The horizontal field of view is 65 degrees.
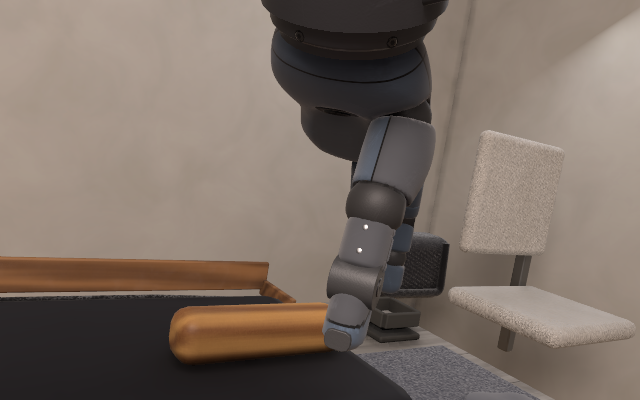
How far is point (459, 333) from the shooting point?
3.06 metres

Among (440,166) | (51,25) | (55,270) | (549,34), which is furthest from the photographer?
(440,166)

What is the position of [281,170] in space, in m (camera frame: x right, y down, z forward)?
(-0.206, -0.158, 2.675)

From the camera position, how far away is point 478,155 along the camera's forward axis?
181.7cm

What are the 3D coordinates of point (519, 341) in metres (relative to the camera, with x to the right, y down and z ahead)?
(1.085, 0.769, 2.720)

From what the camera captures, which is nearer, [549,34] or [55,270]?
[55,270]

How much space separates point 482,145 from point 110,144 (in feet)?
5.11

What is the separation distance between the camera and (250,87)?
8.211ft

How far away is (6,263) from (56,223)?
57.64 inches

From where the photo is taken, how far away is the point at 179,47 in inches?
90.03

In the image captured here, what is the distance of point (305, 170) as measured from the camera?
275.5 centimetres

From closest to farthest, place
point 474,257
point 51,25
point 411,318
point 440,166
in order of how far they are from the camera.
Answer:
point 411,318, point 51,25, point 474,257, point 440,166

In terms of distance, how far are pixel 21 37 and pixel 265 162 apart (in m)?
1.19

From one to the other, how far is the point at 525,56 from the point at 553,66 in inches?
7.85

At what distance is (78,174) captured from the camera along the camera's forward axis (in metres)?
2.15

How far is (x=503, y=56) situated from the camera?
2.97 m

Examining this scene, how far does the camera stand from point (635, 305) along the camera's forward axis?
2.25 metres

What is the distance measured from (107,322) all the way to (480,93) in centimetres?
291.4

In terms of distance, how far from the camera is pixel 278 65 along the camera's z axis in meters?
0.19

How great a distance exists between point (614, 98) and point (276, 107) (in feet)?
5.43

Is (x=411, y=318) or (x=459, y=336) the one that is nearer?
(x=411, y=318)

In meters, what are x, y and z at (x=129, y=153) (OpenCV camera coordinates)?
(-0.856, -0.209, 2.248)

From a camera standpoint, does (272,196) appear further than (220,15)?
Yes
